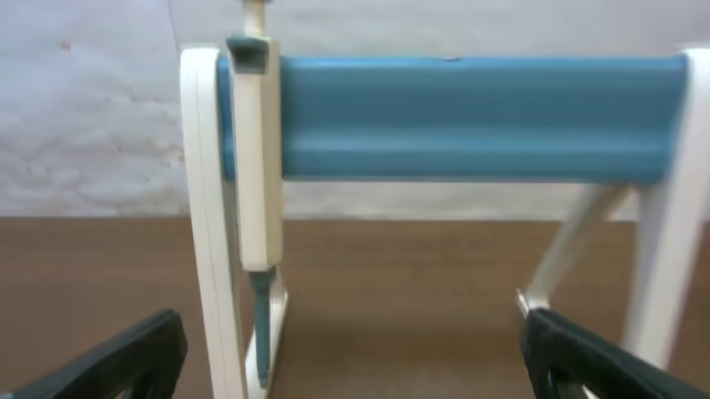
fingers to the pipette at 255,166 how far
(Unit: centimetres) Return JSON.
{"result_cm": 12.3}
